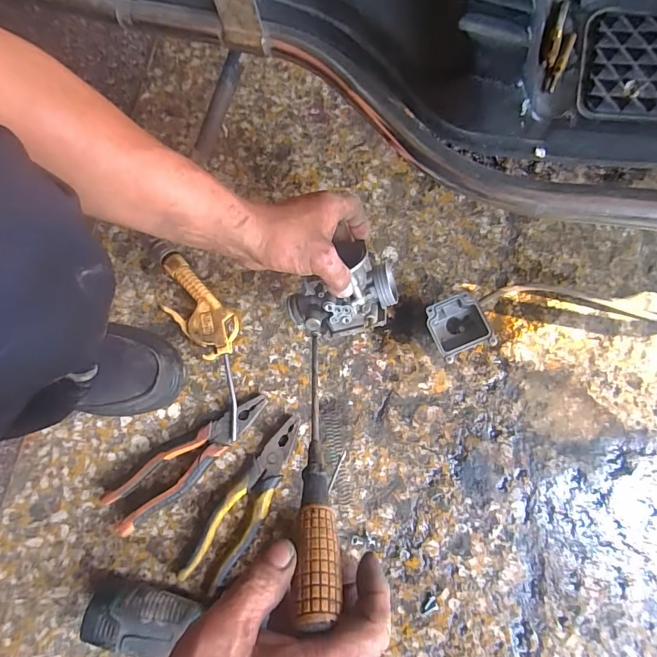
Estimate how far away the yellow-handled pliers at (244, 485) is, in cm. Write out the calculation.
Edge pixels: (298, 428), (205, 586)
Real size across the line of sight ~ 19.7 cm
Size in the image = sqrt((298 - 205)**2 + (586 - 428)**2) = 183 px
Focal length ~ 420 px
Depth = focal length * real size / size in the image = 420 * 19.7 / 183 = 45.2 cm
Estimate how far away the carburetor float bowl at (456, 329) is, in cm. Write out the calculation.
Edge pixels: (430, 335), (485, 314)
Real size across the line of sight ~ 6.7 cm
Size in the image = sqrt((485 - 430)**2 + (335 - 314)**2) = 59 px
Depth = focal length * real size / size in the image = 420 * 6.7 / 59 = 47.7 cm
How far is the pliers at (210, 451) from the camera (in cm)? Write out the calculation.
Edge pixels: (116, 528), (267, 404)
Real size across the line of sight ~ 21.3 cm
Size in the image = sqrt((267 - 116)**2 + (528 - 404)**2) = 195 px
Depth = focal length * real size / size in the image = 420 * 21.3 / 195 = 45.9 cm
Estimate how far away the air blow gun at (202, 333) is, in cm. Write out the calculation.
Edge pixels: (150, 242), (238, 410)
Real size across the line of sight ~ 22.0 cm
Size in the image = sqrt((238 - 150)**2 + (410 - 242)**2) = 190 px
Depth = focal length * real size / size in the image = 420 * 22.0 / 190 = 48.6 cm
